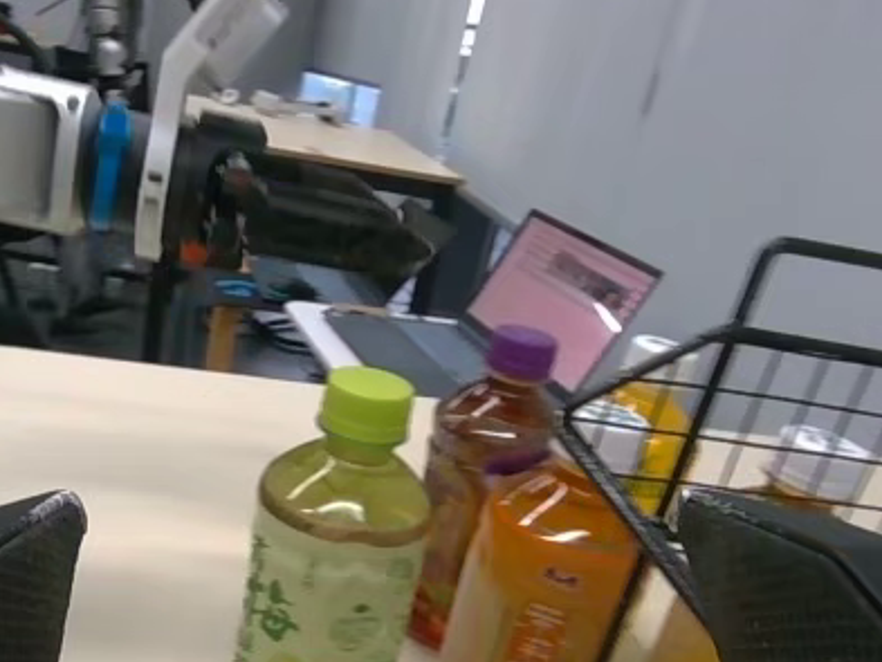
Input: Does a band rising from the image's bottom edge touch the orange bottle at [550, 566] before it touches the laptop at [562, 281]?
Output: Yes.
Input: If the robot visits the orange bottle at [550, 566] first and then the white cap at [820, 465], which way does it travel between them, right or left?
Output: Right.
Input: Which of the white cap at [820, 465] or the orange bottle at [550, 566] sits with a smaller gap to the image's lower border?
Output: The orange bottle.
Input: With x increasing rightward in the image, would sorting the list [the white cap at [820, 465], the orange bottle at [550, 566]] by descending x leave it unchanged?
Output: Yes.
